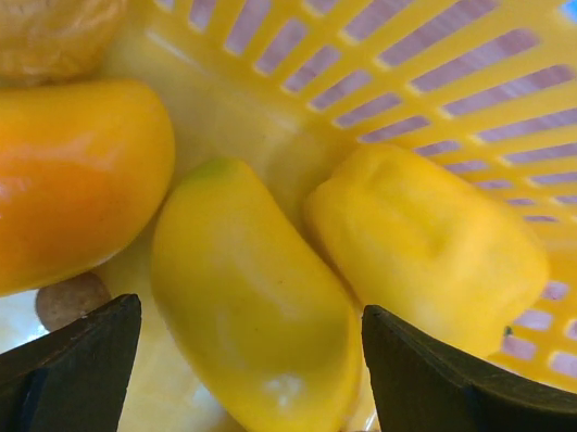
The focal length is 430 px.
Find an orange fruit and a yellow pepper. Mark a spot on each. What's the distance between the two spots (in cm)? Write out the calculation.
Orange fruit: at (16, 198), depth ≈ 12.3 cm
Yellow pepper: at (424, 246), depth ≈ 14.8 cm
Gap in the image plane ≈ 13.0 cm
Depth gap = 14.8 - 12.3 = 2.5 cm
Total distance = sqrt(gap in the image plane^2 + depth gap^2) = sqrt(13.0^2 + 2.5^2) = 13.2 cm
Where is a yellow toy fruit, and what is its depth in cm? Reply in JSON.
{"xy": [255, 339], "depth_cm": 14.5}
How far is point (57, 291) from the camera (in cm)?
15.8
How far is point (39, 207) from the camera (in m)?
0.126
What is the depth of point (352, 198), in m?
0.157
